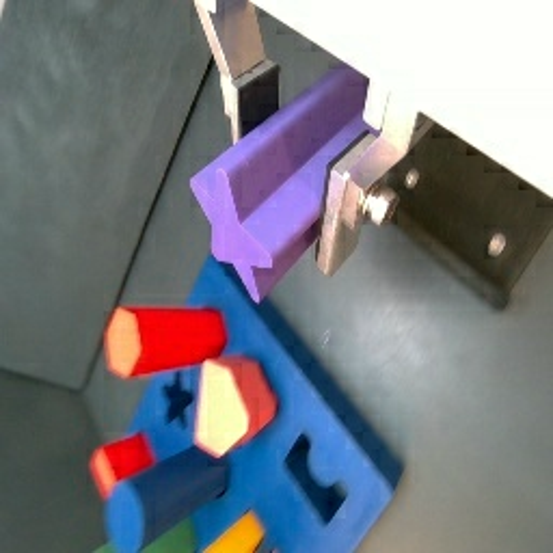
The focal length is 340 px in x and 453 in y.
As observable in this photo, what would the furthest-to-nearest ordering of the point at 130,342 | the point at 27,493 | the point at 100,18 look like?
1. the point at 27,493
2. the point at 100,18
3. the point at 130,342

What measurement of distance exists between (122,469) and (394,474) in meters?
0.260

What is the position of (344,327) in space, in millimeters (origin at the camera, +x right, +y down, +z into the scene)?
(71, 35, 323)

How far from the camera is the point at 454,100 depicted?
6.8 centimetres

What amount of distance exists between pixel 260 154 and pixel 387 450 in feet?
0.794

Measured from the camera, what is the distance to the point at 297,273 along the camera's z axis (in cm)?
35.1

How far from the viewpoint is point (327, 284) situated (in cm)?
33.4

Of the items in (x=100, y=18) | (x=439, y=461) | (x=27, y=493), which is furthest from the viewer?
(x=27, y=493)

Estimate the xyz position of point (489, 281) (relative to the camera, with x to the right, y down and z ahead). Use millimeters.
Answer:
(139, 1, 212)

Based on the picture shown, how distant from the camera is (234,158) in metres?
0.129

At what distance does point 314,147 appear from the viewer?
0.487 feet

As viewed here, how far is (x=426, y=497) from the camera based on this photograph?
28.0 centimetres

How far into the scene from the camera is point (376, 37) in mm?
73

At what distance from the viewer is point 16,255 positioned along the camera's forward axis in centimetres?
44.2

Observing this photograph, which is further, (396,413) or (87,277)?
(87,277)

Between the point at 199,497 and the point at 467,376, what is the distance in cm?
23.4

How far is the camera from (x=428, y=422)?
0.926ft

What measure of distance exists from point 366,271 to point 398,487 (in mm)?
145

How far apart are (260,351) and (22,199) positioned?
34.8 cm

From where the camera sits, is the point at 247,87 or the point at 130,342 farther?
the point at 130,342

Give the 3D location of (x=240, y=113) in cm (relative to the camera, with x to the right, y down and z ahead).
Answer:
(-1.2, -5.1, 13.9)

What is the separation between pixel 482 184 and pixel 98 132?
419 mm

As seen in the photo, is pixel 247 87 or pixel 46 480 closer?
pixel 247 87
